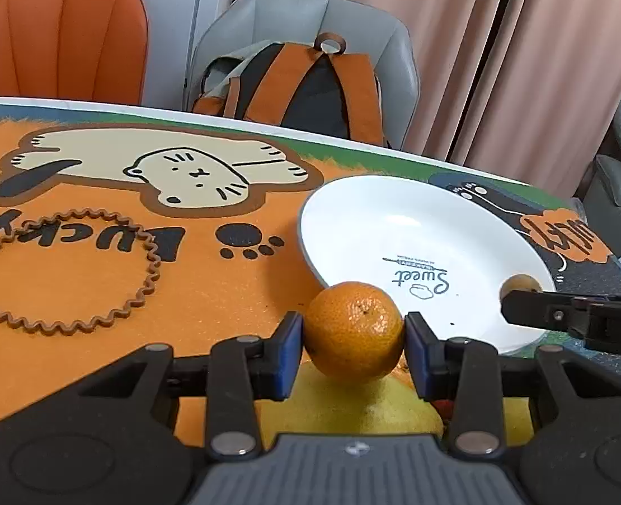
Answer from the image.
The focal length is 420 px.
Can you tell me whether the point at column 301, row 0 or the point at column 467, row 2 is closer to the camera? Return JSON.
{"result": "point at column 301, row 0"}

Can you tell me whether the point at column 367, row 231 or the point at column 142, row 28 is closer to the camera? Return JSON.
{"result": "point at column 367, row 231"}

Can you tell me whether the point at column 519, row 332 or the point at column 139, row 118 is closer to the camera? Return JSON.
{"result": "point at column 519, row 332"}

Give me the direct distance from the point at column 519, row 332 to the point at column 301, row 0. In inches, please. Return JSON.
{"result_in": 33.0}

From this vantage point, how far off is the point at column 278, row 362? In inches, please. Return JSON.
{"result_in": 4.2}

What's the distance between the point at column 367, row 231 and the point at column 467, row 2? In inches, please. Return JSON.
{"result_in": 55.3}

